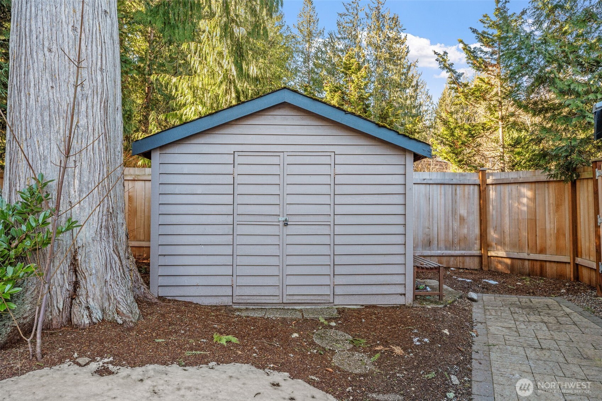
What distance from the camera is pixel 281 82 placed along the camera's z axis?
15.2 metres

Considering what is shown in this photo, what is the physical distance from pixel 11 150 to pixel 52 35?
96 centimetres

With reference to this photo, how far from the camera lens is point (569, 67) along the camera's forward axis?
18.9 feet

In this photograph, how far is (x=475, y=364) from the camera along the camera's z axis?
2.98 m

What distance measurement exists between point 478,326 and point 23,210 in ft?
14.4

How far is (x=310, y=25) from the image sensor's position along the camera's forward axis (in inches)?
648

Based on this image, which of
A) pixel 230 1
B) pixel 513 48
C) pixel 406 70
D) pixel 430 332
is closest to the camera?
pixel 430 332

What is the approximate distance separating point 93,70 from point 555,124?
7.17 metres

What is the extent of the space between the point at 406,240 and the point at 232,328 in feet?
7.64

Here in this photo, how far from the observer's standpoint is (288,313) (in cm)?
401

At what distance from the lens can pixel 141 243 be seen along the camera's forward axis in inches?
245

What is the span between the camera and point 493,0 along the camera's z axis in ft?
28.2

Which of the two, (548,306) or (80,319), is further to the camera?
(548,306)

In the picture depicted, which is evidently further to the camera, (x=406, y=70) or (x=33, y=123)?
(x=406, y=70)

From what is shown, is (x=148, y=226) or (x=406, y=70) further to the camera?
(x=406, y=70)

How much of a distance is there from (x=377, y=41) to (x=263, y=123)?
40.4 feet

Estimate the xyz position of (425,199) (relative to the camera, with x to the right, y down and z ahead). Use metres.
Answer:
(2.41, -0.02, 6.73)

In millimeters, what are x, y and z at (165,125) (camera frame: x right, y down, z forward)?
(-4527, -2501, 11570)

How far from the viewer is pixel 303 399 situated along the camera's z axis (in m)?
2.17

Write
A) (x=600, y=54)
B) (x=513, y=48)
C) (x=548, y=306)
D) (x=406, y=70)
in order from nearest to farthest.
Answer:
1. (x=548, y=306)
2. (x=600, y=54)
3. (x=513, y=48)
4. (x=406, y=70)

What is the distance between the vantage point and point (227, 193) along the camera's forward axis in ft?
14.0

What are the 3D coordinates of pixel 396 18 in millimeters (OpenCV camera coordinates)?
(3935, -7533, 14336)

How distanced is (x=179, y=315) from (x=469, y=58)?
9541 mm
